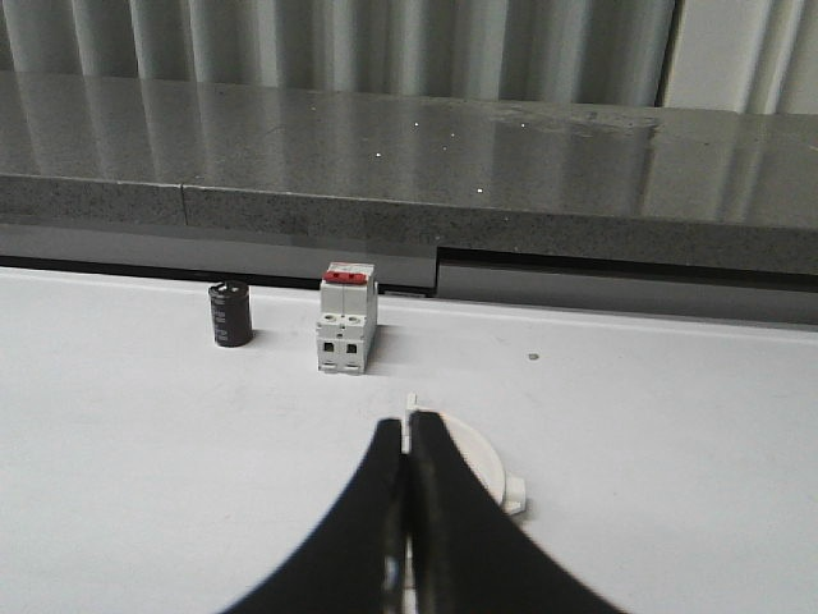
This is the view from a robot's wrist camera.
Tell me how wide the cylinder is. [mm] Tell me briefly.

Just about 28 mm.

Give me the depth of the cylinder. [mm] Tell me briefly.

Approximately 492 mm.

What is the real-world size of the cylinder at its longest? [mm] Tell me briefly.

Somewhere around 53 mm.

